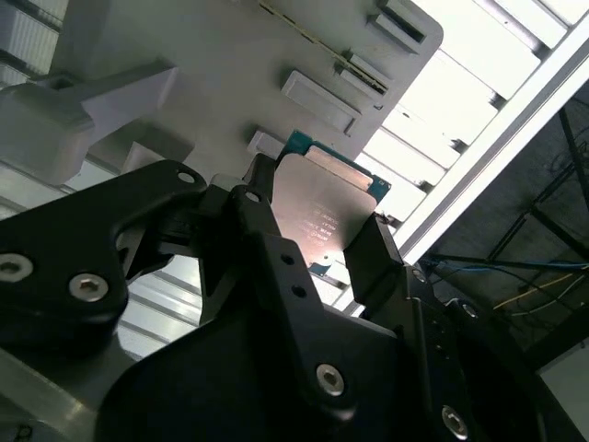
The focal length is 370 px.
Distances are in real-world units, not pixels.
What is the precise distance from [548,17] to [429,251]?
112.0 cm

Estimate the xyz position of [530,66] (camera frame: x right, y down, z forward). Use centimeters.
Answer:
(16.5, -10.6, 25.1)

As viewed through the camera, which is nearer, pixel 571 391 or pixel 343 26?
pixel 343 26

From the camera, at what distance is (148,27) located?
0.778 ft

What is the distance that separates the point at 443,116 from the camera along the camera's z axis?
0.880 ft

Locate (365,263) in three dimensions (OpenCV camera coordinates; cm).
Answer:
(2.7, 1.7, 13.7)

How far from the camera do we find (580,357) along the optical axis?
106.3 cm

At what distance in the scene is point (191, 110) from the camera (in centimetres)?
26.2

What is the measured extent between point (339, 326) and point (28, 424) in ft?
0.191

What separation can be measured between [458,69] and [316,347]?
0.829 ft

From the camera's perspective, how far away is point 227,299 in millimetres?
91

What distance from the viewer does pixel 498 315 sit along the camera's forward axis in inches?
55.43

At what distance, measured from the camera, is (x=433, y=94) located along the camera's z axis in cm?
26.1

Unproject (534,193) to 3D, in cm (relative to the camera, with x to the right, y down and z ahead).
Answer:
(79.0, -8.3, 118.1)

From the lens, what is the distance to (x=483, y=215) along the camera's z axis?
1219 mm

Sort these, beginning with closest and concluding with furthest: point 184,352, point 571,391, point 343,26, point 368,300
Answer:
point 184,352
point 368,300
point 343,26
point 571,391

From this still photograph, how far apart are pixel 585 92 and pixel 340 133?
1.152 meters

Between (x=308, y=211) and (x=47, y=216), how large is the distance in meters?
0.091

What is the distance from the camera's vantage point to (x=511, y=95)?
10.23 inches

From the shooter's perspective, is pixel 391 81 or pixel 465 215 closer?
pixel 391 81

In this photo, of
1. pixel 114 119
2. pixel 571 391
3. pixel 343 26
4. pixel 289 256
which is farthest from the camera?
pixel 571 391

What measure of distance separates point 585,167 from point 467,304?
1320mm

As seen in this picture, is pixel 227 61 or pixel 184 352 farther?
pixel 227 61
